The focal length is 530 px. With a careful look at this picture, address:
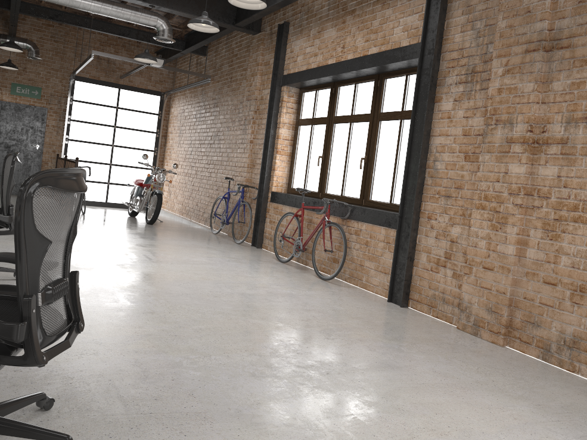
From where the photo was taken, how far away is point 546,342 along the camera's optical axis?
4054mm

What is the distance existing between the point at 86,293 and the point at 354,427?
107 inches

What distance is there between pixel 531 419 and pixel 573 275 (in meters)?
1.39

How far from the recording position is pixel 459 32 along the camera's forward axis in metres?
4.99

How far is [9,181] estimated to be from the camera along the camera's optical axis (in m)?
4.16

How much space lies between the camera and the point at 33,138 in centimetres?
1213

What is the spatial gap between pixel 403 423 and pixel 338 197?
4527mm

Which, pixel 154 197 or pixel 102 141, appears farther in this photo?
pixel 102 141

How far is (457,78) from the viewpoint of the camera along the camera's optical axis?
4.98 metres

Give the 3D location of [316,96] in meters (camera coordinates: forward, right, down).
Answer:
(7.74, 0.34, -1.83)

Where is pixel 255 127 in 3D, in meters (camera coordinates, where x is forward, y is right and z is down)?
(8.88, -0.65, -1.57)

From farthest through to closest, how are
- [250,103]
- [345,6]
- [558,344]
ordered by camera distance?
1. [250,103]
2. [345,6]
3. [558,344]

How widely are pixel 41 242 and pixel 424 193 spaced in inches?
162

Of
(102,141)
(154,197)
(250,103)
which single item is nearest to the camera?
(250,103)

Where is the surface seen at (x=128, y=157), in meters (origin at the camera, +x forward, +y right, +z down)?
(13.29, -4.19, -1.59)

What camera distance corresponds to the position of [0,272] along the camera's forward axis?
4.71m

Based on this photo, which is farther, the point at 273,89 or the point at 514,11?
the point at 273,89

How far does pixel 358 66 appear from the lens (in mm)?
6376

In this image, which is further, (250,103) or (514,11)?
(250,103)

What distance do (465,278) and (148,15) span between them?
5.90m

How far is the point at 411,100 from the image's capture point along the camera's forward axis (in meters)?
5.93

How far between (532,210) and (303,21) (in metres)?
4.84

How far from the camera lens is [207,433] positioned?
234cm
